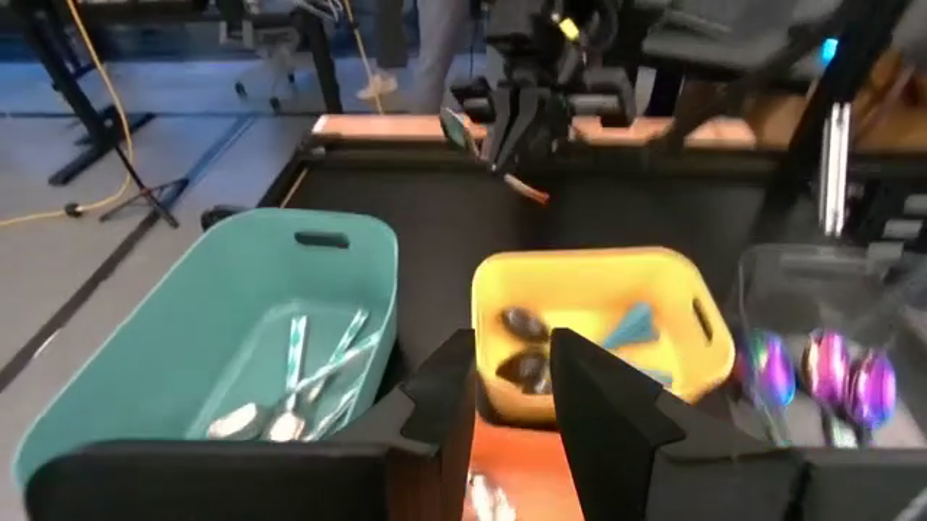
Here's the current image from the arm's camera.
(1) Which way to the yellow plastic bin seen at [581, 287] from the tool tip, left or right?
Solution: right
(2) How much approach distance remains between the fingertips and the yellow plastic bin seen at [581, 287] (centimeters)?
Solution: 34.3
(3) Say whether I should move up or down, in my camera's view, to point at the teal tint seen at [189, 362].
Solution: down
(4) how much further forward from the jaw tips to the teal tint seen at [189, 362]
Give it in centimeters.
Solution: 26.6
(5) Does the teal tint seen at [189, 362] appear on the left or right relative to the tool tip?
Solution: left
